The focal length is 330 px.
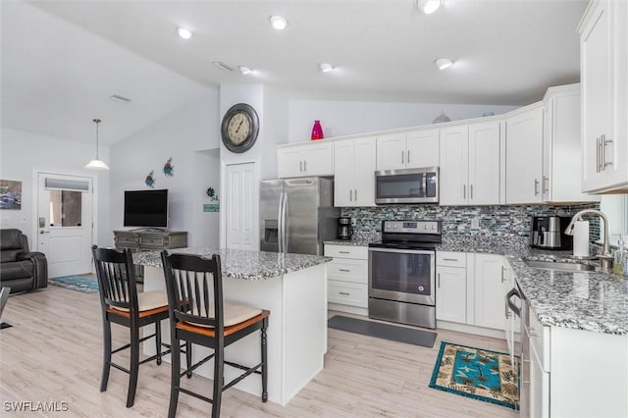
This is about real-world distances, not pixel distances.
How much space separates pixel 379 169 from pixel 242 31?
2.10 m

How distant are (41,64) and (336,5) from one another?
153 inches

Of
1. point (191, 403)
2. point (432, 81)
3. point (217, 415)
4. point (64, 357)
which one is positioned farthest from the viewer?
point (432, 81)

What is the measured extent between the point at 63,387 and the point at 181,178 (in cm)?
389

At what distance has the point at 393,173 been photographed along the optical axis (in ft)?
12.5

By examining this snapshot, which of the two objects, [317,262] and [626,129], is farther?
[317,262]

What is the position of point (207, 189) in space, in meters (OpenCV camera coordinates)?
(-1.91, -0.34, 5.84)

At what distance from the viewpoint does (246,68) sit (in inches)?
153

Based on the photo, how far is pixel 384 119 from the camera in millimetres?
4387

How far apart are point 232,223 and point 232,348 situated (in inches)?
105

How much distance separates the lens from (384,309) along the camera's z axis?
366 centimetres

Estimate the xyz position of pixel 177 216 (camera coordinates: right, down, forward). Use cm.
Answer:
(-242, 13, 574)

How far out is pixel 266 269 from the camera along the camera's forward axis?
6.47 feet

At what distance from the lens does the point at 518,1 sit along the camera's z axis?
204 cm

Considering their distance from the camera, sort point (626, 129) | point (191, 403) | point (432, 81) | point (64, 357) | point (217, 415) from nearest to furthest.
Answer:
point (626, 129) → point (217, 415) → point (191, 403) → point (64, 357) → point (432, 81)

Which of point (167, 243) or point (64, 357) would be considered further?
point (167, 243)

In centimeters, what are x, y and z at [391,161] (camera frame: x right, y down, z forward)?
(93, -57, 392)

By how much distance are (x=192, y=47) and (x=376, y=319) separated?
12.2ft

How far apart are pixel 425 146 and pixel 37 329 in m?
4.65

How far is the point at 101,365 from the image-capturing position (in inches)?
104

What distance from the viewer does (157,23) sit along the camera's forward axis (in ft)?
10.5

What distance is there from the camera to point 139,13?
3.07m

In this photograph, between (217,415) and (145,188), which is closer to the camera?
(217,415)
